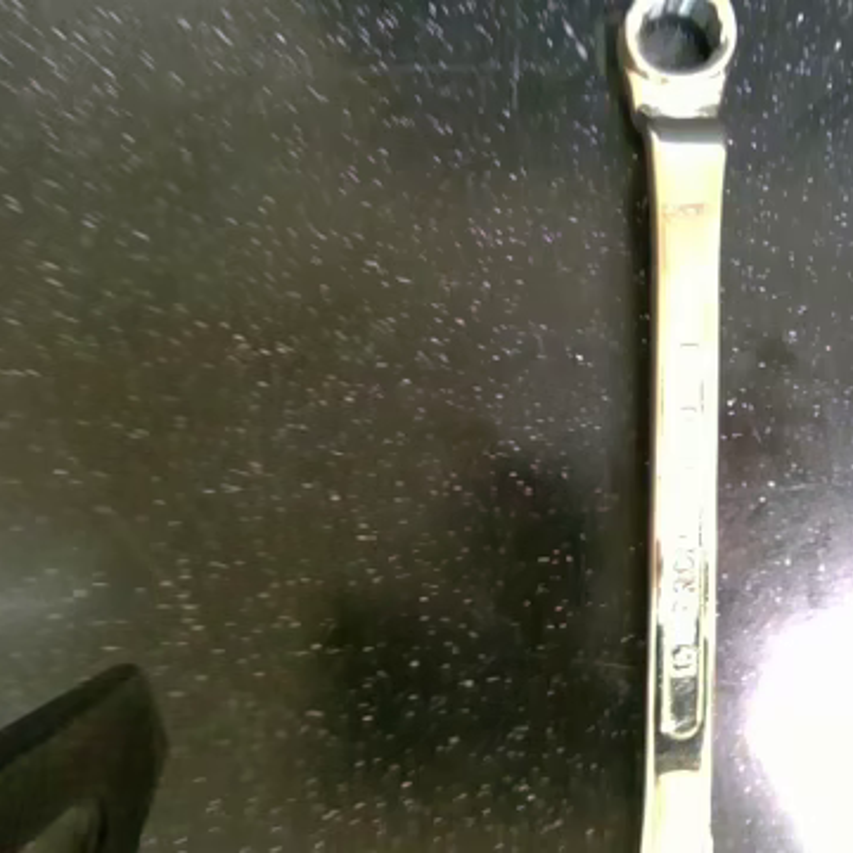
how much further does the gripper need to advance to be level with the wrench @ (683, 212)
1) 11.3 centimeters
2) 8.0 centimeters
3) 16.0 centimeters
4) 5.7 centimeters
2
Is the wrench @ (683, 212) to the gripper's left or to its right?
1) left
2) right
2
